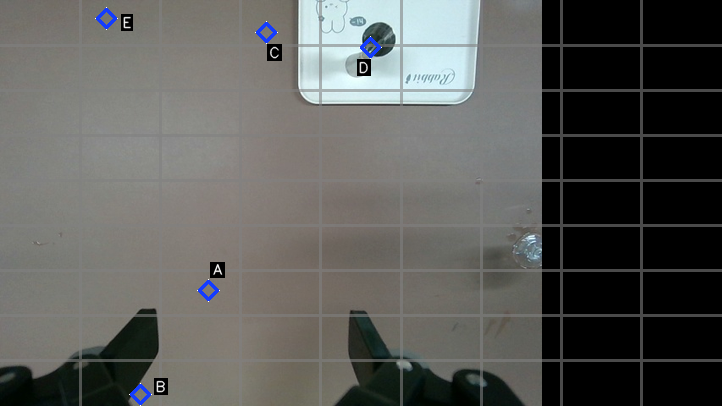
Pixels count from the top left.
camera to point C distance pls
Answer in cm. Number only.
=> 56.4
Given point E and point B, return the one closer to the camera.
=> point E
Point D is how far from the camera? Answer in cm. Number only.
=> 45.7
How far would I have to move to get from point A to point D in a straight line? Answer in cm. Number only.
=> 49.0
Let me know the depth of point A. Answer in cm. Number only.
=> 61.9
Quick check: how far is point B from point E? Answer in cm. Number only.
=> 70.0
